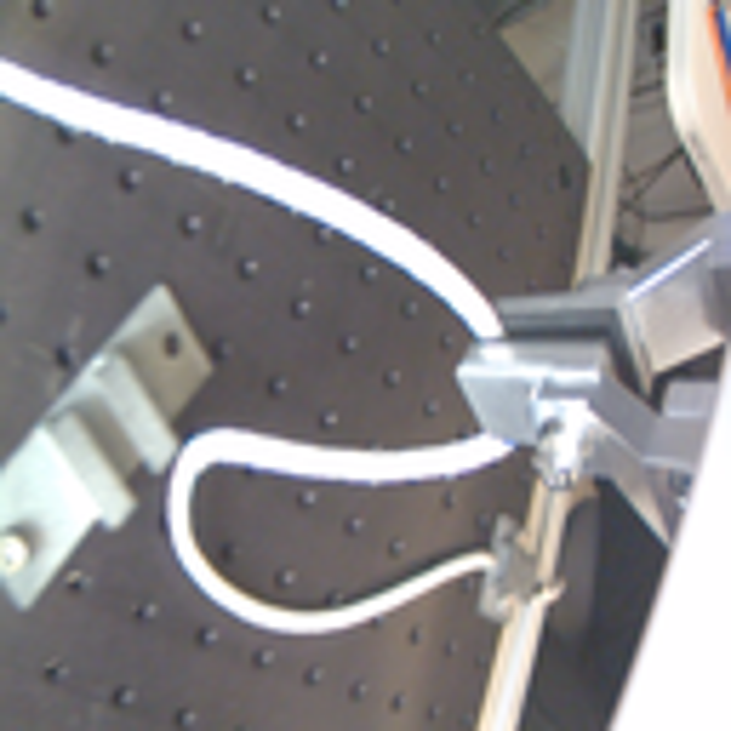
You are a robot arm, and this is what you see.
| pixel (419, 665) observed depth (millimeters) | 271 |
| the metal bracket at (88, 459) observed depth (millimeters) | 158 |
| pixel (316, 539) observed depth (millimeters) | 237 |
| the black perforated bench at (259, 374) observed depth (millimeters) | 223 |
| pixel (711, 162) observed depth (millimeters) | 486 |
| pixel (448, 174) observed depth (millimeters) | 282 |
